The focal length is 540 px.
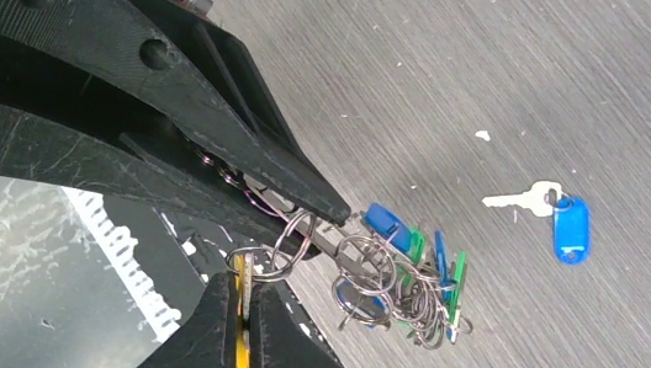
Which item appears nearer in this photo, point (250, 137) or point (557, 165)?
point (250, 137)

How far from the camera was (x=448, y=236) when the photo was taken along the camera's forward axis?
42.5cm

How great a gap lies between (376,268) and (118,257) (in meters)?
0.346

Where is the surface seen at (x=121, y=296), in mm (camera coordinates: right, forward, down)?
(-186, 463, 102)

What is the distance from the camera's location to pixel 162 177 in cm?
15.1

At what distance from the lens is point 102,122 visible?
14.6cm

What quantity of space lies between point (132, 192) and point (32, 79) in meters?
0.040

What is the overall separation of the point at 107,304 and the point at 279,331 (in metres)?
0.423

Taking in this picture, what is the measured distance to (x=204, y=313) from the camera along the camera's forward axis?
0.351ft

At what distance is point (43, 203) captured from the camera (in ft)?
1.549

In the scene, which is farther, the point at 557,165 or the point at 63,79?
the point at 557,165

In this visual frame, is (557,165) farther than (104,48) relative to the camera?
Yes

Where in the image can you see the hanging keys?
[407, 280]

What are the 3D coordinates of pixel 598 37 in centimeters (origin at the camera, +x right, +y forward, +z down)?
(19.0, 40.9, -10.2)

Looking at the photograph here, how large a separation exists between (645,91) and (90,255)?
0.460 m

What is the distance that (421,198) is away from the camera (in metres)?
0.428

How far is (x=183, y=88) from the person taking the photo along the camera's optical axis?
14.2 centimetres

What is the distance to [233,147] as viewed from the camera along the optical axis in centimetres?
15.4
